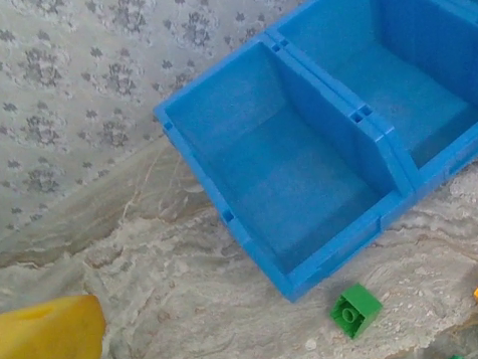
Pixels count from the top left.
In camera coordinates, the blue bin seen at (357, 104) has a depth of thirty-six centimetres.
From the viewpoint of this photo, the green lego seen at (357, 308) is thirty-five centimetres away.
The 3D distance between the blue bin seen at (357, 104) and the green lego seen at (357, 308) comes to eighteen centimetres.
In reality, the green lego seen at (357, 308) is four centimetres wide.
